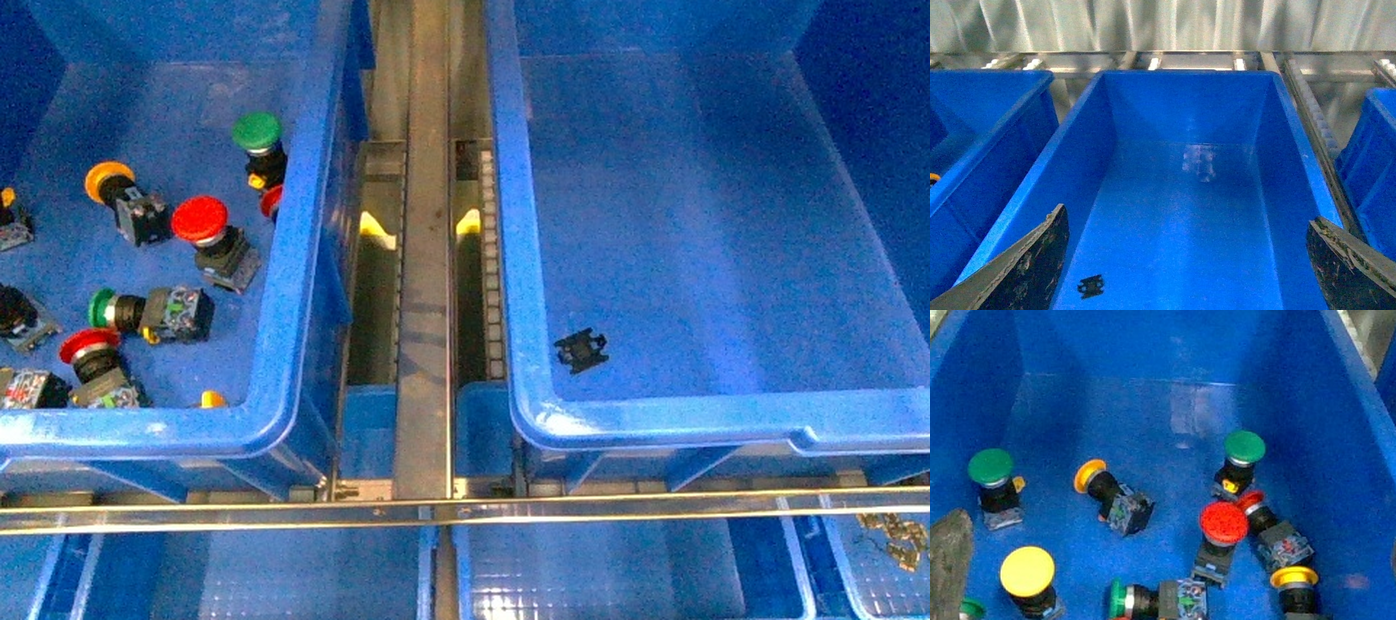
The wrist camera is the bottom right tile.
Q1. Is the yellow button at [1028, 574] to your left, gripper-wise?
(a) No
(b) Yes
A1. b

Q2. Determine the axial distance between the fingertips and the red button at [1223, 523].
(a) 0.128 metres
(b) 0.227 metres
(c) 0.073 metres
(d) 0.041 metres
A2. b

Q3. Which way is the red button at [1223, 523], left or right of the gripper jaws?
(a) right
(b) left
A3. a

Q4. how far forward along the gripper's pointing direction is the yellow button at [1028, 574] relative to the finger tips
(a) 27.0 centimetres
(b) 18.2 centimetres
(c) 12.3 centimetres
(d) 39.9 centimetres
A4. b

